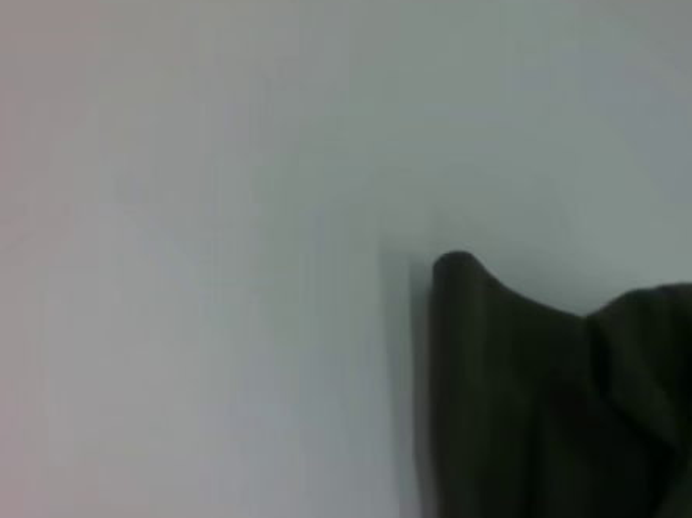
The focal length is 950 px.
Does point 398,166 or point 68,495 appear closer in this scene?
point 68,495

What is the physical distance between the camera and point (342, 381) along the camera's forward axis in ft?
0.733

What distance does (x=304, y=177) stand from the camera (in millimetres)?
250

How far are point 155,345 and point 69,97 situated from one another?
6.4 centimetres

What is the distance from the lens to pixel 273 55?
268 millimetres

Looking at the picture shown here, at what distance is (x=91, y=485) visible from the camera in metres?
0.182

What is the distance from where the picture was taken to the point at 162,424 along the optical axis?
0.196 metres

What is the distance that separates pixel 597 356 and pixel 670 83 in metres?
0.162

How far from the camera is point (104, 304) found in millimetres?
203

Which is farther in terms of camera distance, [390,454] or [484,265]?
[484,265]

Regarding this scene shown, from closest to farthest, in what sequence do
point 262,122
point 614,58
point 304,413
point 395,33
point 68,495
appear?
point 68,495, point 304,413, point 262,122, point 395,33, point 614,58

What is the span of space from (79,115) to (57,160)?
15mm

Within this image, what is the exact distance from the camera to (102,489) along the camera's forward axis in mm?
183

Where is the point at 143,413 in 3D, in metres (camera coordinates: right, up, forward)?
(-0.041, -0.031, 0.195)

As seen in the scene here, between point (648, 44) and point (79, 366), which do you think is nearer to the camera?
point (79, 366)

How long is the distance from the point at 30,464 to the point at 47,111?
0.083m

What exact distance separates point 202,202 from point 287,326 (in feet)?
0.119

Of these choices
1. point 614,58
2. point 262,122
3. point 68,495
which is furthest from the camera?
point 614,58

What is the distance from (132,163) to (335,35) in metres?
0.088

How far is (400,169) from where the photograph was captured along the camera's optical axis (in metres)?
0.270

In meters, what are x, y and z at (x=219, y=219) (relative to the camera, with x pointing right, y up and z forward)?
(-0.030, 0.009, 0.230)

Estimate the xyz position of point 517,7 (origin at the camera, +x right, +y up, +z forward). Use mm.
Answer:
(61, 90, 343)

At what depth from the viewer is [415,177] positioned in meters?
0.271
